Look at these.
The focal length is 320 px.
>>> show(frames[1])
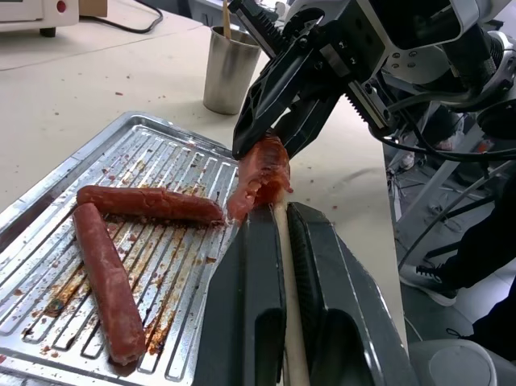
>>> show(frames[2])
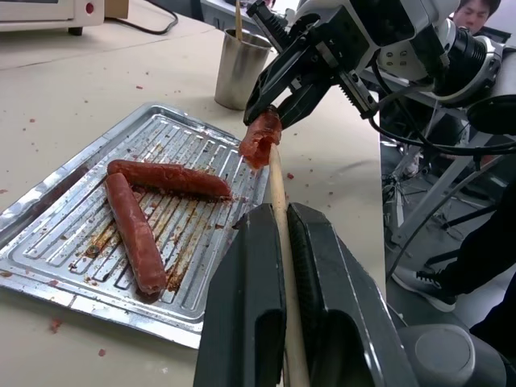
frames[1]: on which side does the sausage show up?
left
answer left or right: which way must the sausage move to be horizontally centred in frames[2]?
right
